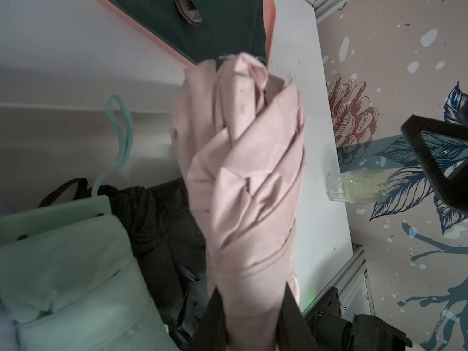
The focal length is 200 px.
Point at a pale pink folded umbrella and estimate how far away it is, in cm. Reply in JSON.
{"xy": [242, 182], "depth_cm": 6.4}
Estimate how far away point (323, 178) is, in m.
0.52
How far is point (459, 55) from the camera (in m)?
0.44
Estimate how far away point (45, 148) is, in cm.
17.3
